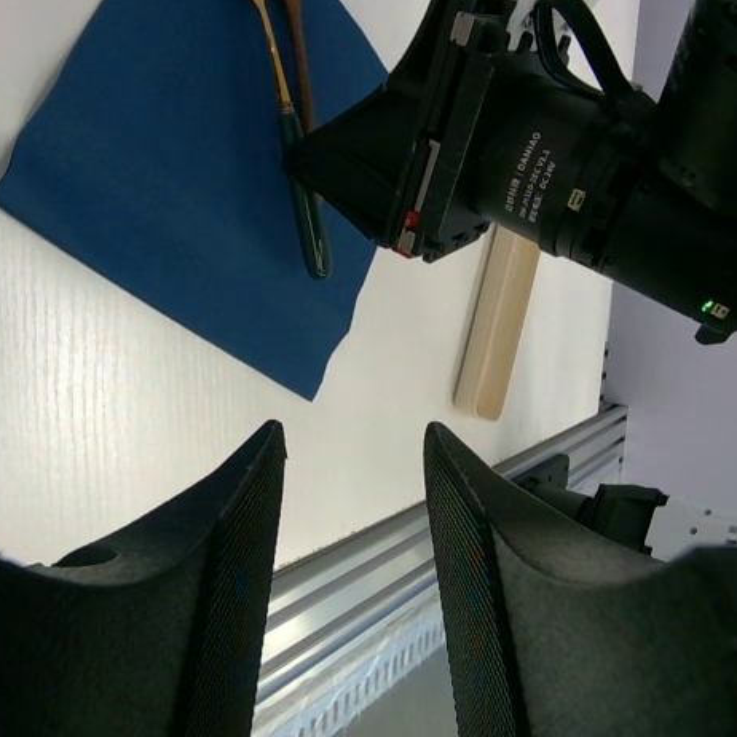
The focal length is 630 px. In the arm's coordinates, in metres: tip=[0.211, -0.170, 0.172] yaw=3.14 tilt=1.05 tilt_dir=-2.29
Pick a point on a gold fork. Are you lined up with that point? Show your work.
Gold fork: at (316, 246)
Where the gripper would land if lowered vertically: (51, 360)
Offset right in the image ≈ 0.135 m
Offset up in the image ≈ 0.046 m
Image right, in the arm's axes = (cos(yaw), sin(yaw)) = (cos(3.14), sin(3.14)) = (-1.000, 0.002)
Image up, in the arm's axes = (-sin(yaw), cos(yaw)) = (-0.002, -1.000)
Move = offset right · image right + offset up · image up = 0.135 · (-1.000, 0.002) + 0.046 · (-0.002, -1.000) = (-0.135, -0.046) m
New position = tip + move = (0.211, -0.170) + (-0.135, -0.046) = (0.076, -0.216) m
Length of the move = √((-0.135)² + (-0.046)²) = 0.143 m
Lined up (within 0.02 m)? 0.143 ≥ 0.02, so no
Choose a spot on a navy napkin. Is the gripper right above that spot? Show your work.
Navy napkin: at (145, 163)
Where the gripper would land if lowered vertically: (51, 360)
Offset right in the image ≈ 0.044 m
Offset up in the image ≈ 0.081 m
Image right, in the arm's axes = (cos(yaw), sin(yaw)) = (cos(3.14), sin(3.14)) = (-1.000, 0.002)
Image up, in the arm's axes = (-sin(yaw), cos(yaw)) = (-0.002, -1.000)
Move = offset right · image right + offset up · image up = 0.044 · (-1.000, 0.002) + 0.081 · (-0.002, -1.000) = (-0.044, -0.081) m
New position = tip + move = (0.211, -0.170) + (-0.044, -0.081) = (0.167, -0.251) m
Length of the move = √((-0.044)² + (-0.081)²) = 0.092 m
Lined up (within 0.02 m)? 0.092 ≥ 0.02, so no
